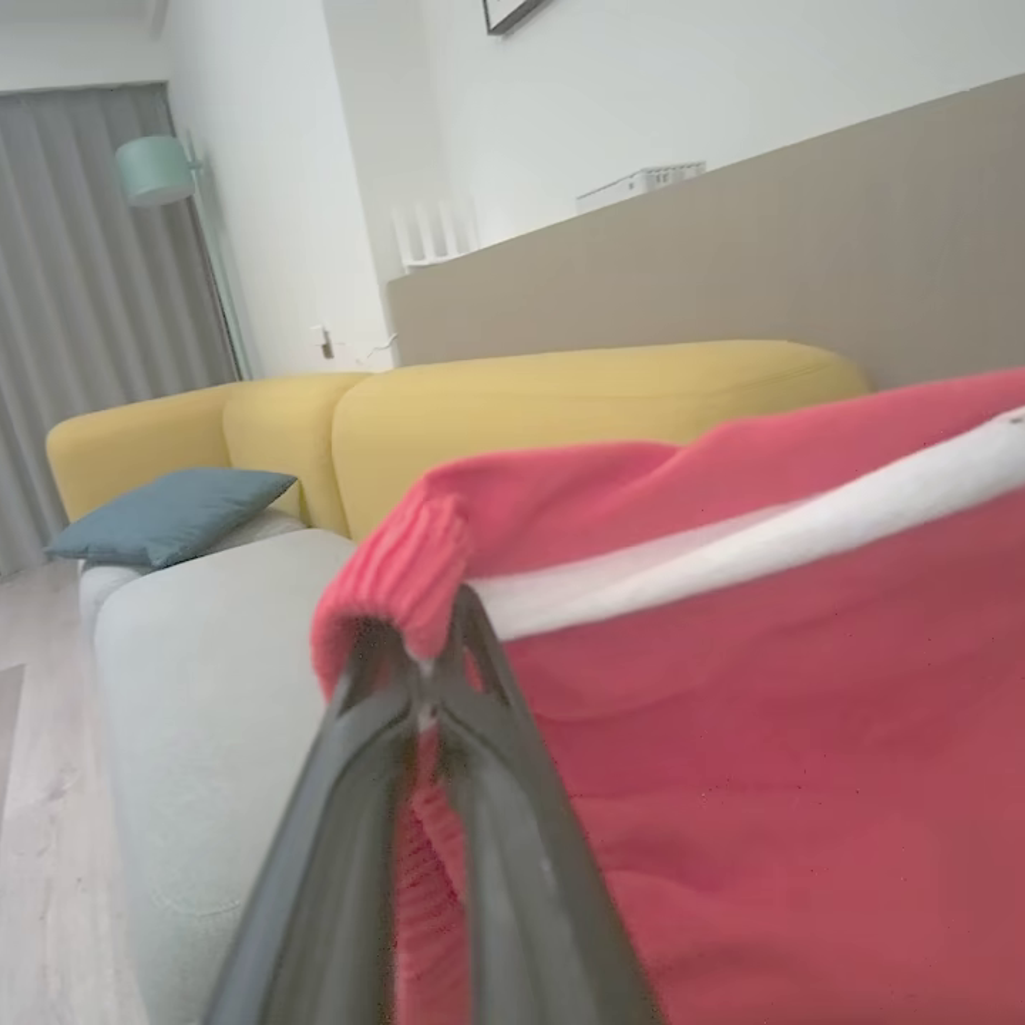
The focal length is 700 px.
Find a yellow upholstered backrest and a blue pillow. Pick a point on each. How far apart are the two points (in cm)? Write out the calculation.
Yellow upholstered backrest: at (432, 414), depth ≈ 119.2 cm
Blue pillow: at (154, 528), depth ≈ 161.3 cm
Gap in the image plane ≈ 66.4 cm
Depth gap = 161.3 − 119.2 = 42.1 cm
Distance = √(gap in the image plane² + depth gap²) = √(66.4² + 42.1²) = 78.6 cm
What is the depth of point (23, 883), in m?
1.161
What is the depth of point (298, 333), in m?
2.593
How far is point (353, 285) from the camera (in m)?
2.009
